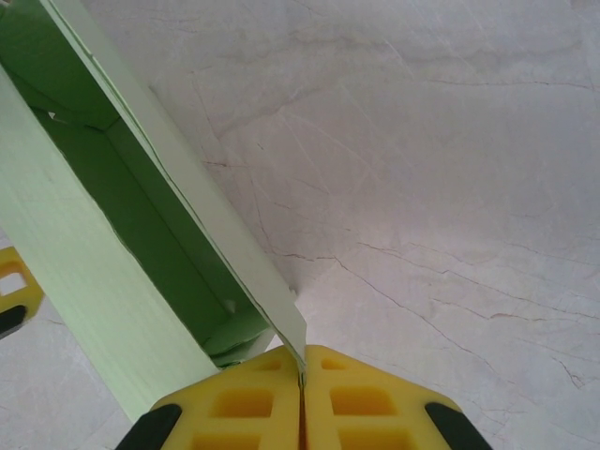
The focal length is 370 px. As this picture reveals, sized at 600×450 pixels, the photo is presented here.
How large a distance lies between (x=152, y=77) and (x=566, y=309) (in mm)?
267

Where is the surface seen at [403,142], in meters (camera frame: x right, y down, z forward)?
(0.060, -0.047, 0.203)

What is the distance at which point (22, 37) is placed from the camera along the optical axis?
0.409 ft

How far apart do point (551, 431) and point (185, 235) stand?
8.85 inches

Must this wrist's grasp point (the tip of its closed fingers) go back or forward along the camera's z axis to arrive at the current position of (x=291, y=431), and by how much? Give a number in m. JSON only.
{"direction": "back", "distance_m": 0.036}

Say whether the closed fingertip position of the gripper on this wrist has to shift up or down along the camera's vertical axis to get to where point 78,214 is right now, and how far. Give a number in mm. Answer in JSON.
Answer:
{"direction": "up", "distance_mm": 39}

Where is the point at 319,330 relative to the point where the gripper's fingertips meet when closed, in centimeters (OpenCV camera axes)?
(1.2, 2.4, 11.6)

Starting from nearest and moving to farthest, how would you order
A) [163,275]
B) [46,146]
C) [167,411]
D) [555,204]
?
[167,411] < [46,146] < [163,275] < [555,204]

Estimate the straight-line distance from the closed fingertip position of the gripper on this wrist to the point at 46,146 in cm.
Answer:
9.5

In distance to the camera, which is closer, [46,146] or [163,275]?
[46,146]

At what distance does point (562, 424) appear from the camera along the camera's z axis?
19.6 cm

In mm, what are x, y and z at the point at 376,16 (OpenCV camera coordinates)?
(45, -117, 204)

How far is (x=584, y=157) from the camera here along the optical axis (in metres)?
0.19

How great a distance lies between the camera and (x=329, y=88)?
207 mm

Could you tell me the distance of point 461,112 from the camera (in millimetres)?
200

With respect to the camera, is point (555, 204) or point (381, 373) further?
point (555, 204)

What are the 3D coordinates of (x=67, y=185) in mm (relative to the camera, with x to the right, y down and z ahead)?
(-66, -12, 106)

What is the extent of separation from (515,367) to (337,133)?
0.527ft

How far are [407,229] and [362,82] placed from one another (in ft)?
0.28

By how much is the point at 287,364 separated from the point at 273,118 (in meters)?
0.16

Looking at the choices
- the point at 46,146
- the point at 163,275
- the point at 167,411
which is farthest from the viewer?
the point at 163,275

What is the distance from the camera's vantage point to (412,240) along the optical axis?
20.3 centimetres

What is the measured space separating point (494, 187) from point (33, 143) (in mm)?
206

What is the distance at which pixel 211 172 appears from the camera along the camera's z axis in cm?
21.5

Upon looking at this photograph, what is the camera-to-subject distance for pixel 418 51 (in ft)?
0.66

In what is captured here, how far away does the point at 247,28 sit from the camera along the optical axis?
0.21m

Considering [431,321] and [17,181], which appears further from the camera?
[431,321]
